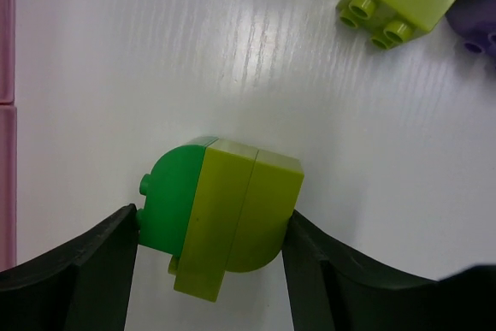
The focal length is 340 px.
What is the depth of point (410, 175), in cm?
15.4
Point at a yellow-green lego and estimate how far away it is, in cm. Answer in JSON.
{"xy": [228, 161], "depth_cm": 12.6}
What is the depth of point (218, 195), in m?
0.129
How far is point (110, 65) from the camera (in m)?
0.158
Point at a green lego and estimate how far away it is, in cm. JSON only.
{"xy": [168, 187], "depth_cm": 13.2}
